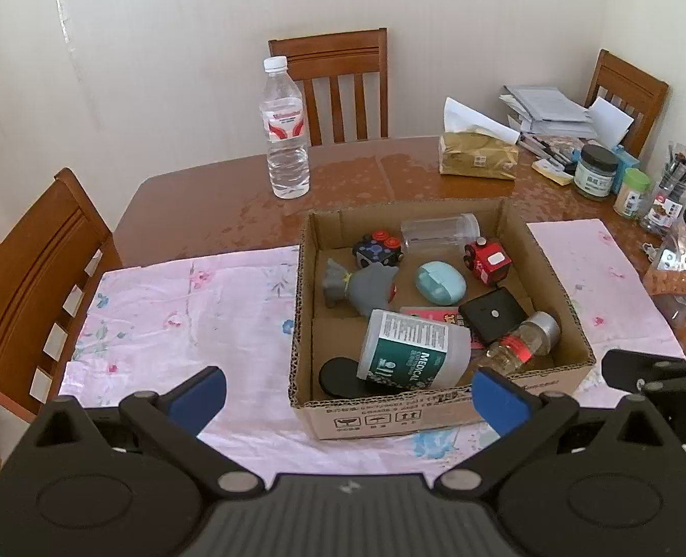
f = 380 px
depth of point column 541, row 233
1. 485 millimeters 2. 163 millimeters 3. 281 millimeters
1
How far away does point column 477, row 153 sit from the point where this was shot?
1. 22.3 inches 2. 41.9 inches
1
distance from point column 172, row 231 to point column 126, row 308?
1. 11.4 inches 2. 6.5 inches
2
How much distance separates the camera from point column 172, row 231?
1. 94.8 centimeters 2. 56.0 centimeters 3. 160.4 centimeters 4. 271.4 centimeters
2
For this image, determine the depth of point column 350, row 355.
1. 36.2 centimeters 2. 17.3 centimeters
1
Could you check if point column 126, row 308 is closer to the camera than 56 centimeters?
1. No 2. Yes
2
